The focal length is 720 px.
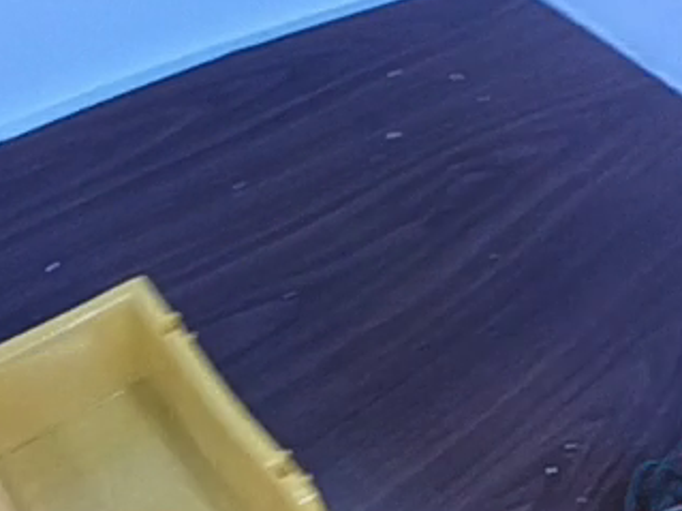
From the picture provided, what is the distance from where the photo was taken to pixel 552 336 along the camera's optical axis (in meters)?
0.457

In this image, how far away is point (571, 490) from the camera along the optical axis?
0.384 m

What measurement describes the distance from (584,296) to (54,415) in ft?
1.150

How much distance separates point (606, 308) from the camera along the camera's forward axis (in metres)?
0.478

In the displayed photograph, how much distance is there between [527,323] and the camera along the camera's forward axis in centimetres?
46.0

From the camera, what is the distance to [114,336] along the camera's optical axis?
1.153ft

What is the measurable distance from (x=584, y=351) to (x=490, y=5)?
0.444 meters

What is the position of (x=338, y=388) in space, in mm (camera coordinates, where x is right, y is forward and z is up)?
(-2, 413, -77)

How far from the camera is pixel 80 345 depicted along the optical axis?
0.337m

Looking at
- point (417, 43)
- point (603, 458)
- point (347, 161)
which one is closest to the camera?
point (603, 458)

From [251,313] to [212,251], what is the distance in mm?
55

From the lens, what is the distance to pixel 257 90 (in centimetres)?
58.4

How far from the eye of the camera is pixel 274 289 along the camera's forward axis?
45.4cm

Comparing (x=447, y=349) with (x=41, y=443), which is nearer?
(x=41, y=443)

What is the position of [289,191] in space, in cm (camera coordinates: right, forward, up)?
(-3.7, 51.1, 4.6)

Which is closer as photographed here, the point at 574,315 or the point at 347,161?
the point at 574,315

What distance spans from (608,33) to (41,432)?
724mm

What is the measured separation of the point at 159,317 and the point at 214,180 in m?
0.193

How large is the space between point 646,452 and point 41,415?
0.351 m

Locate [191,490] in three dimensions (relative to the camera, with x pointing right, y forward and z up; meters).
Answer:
(-0.079, 0.357, -0.122)

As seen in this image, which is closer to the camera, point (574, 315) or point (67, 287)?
point (67, 287)

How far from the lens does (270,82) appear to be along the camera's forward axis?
59.4cm

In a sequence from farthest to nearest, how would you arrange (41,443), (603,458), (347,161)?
(347,161)
(603,458)
(41,443)
